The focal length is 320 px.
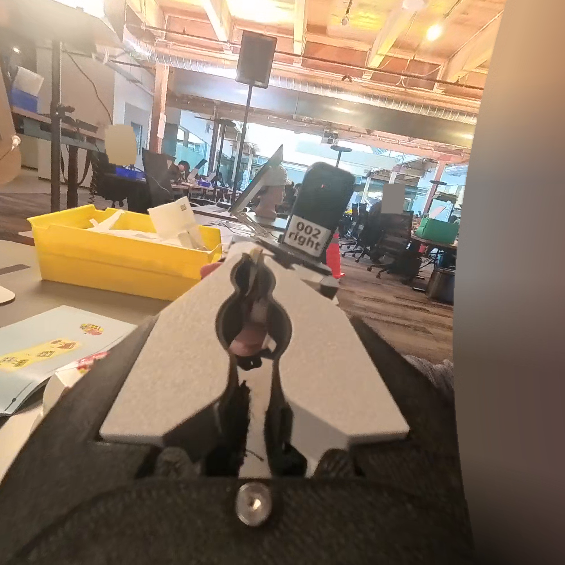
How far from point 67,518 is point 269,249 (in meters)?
0.231

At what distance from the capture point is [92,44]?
0.761 metres

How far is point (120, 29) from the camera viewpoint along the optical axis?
73.0 cm

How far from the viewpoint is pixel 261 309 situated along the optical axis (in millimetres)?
233

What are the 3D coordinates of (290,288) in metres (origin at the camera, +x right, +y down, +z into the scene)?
(0.002, 0.002, 0.109)

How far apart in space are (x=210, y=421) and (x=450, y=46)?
6.641 metres

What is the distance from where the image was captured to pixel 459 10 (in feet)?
13.893

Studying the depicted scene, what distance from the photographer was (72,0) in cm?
70.6

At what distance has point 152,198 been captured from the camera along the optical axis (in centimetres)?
222.1

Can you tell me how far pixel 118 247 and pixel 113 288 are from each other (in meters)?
0.079

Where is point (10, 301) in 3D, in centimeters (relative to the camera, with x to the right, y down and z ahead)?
(-37.4, 2.7, 40.2)

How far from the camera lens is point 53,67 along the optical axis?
2.488ft

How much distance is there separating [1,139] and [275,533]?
0.608 m

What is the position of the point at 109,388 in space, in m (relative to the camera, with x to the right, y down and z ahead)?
(-0.041, 0.025, 0.070)

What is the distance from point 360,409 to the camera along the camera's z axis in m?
0.070

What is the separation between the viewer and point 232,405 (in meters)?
0.069
